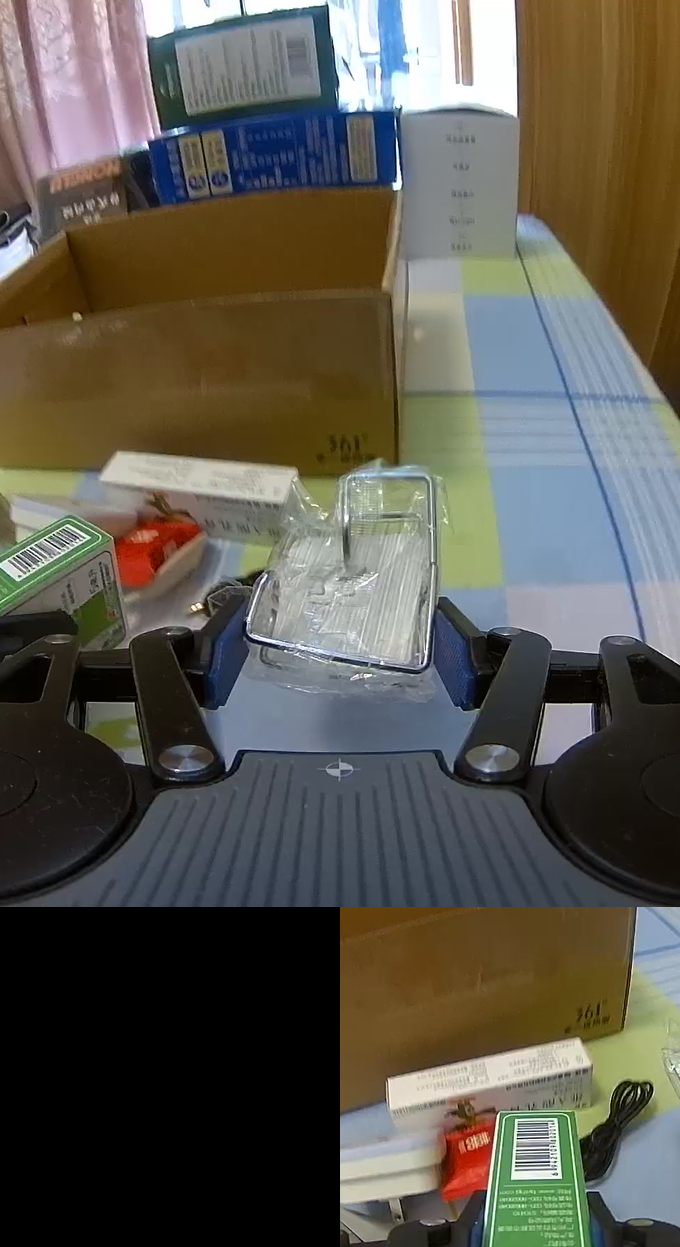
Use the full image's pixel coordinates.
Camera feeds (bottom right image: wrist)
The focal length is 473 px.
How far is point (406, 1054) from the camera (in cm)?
29.1
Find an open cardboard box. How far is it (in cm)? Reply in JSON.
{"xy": [397, 1013], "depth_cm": 26.6}
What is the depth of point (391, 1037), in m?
0.278
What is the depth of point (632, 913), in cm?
27.8
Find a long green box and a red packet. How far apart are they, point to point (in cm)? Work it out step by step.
Long green box: at (536, 1190), depth ~ 12.9 cm
Red packet: at (467, 1158), depth ~ 25.1 cm
Difference in the image plane ~ 3.9 cm
Depth difference = 25.1 - 12.9 = 12.2 cm
Distance = sqrt(difference in the image plane**2 + depth difference**2) = sqrt(3.9**2 + 12.2**2) = 12.8 cm
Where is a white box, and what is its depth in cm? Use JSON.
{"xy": [485, 1079], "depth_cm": 27.9}
